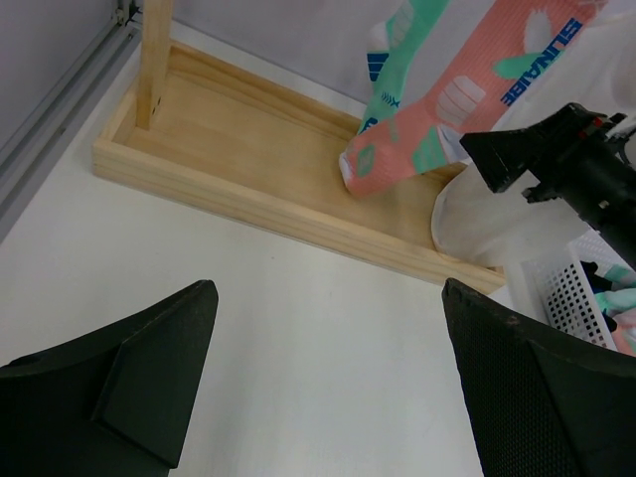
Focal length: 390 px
which one is more distant the spot at pixel (x=425, y=281) or the spot at pixel (x=150, y=196)
a) the spot at pixel (x=425, y=281)
b) the spot at pixel (x=150, y=196)
Answer: a
How far from the camera would you say the spot at pixel (x=27, y=217) is?
a) 80.4 cm
b) 164.6 cm
c) 39.3 cm
d) 19.2 cm
Answer: c
Would you say the spot at pixel (x=605, y=361) or the spot at pixel (x=205, y=249) is farther from the camera?
a) the spot at pixel (x=605, y=361)
b) the spot at pixel (x=205, y=249)
Answer: b
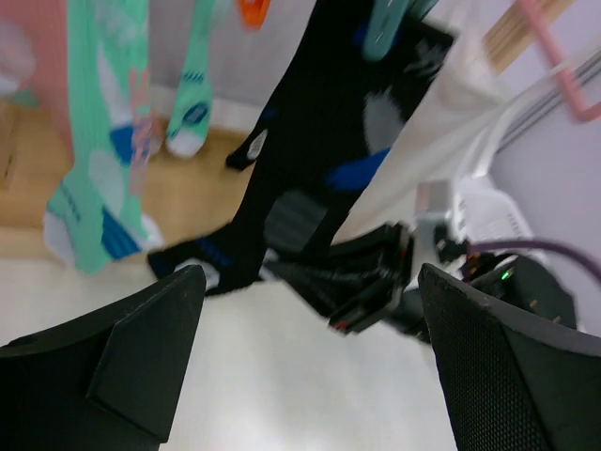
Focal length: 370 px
which one is more distant the spot at pixel (x=161, y=338) or the spot at pixel (x=466, y=190)
a) the spot at pixel (x=466, y=190)
b) the spot at pixel (x=161, y=338)
Answer: a
How far from the camera would you say the spot at pixel (x=377, y=51) is?
a) 20.8 cm
b) 12.8 cm
Answer: a
Would you say the spot at pixel (x=353, y=262) or the spot at pixel (x=459, y=389) is farther from the camera?
a) the spot at pixel (x=459, y=389)
b) the spot at pixel (x=353, y=262)
Answer: b
